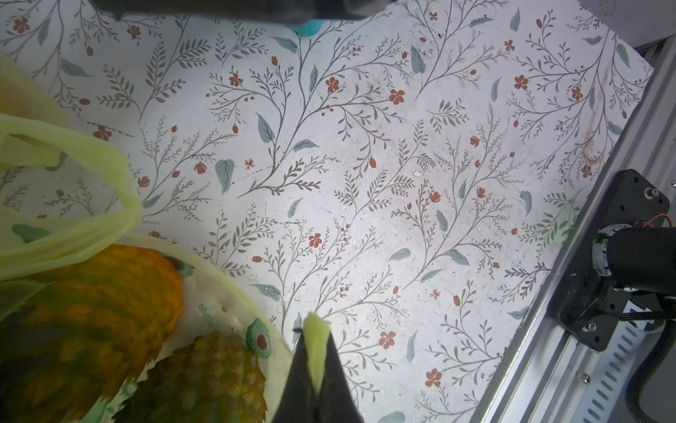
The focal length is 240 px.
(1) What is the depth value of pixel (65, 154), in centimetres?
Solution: 22.6 centimetres
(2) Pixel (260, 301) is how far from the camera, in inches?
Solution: 9.2 inches
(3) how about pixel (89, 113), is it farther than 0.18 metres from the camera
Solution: yes
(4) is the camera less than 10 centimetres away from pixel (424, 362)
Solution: no
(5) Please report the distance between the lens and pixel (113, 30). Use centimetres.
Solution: 23.9 centimetres
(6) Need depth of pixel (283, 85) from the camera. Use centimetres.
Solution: 25.3 centimetres
